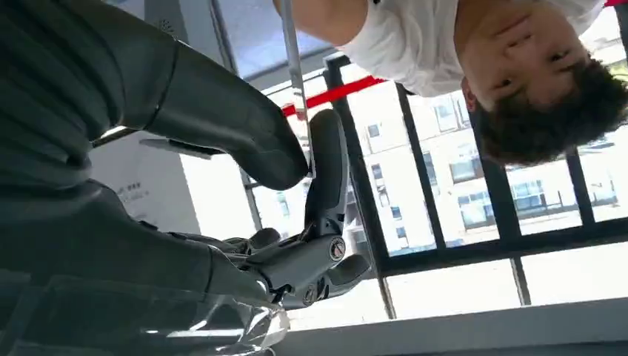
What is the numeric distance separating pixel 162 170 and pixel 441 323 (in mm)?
2440

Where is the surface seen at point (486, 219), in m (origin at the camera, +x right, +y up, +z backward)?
(1.427, -0.322, -2.651)

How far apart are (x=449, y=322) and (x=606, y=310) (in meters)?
1.045

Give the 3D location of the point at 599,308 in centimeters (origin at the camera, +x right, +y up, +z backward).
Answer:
(199.9, -89.6, -222.9)

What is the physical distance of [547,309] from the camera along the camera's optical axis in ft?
7.533

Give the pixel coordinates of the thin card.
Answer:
[295, 81]

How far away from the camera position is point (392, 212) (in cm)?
283.8

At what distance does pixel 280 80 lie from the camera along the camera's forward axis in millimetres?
2846

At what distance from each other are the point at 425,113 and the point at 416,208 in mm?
825

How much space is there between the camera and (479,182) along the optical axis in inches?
105.28

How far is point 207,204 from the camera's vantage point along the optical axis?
2644 millimetres

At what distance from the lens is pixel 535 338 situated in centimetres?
230.7

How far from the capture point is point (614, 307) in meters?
2.210

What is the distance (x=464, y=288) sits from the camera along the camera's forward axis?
268.6 centimetres

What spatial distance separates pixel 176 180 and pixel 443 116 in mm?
2272
